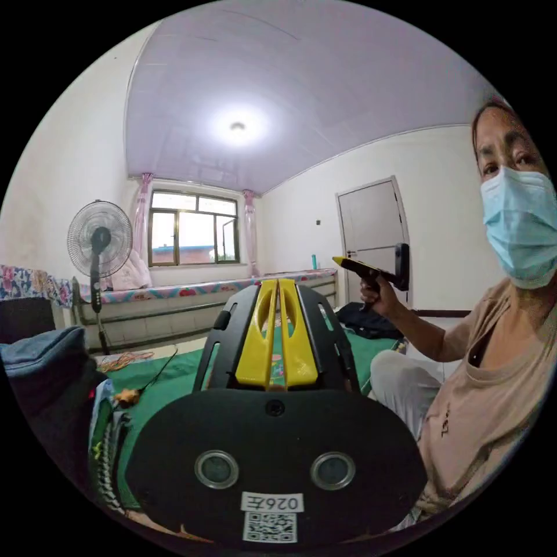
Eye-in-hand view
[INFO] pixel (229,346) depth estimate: 0.07 m
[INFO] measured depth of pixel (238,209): 3.57 m
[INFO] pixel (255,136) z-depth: 1.93 m
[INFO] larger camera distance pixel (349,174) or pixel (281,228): Pixel (281,228)
